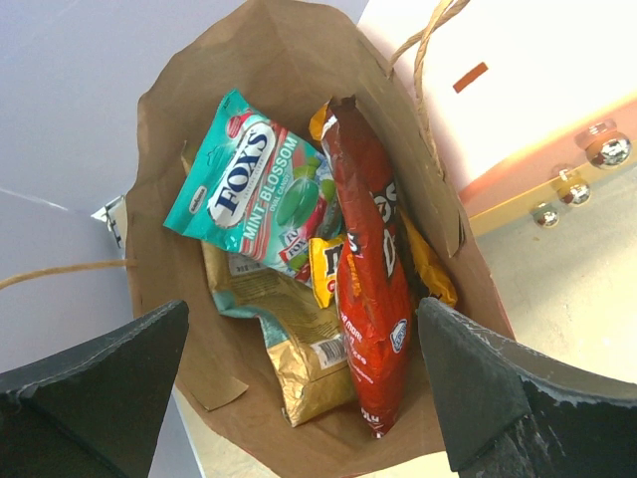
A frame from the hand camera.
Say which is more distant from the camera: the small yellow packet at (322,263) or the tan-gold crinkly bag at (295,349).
The small yellow packet is the farther one.
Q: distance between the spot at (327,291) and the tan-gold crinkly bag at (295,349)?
They're about 8.5 cm apart.
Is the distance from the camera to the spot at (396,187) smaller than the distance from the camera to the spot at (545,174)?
No.
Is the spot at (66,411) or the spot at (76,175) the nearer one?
The spot at (66,411) sits closer.
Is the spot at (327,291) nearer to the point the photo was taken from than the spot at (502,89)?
No.
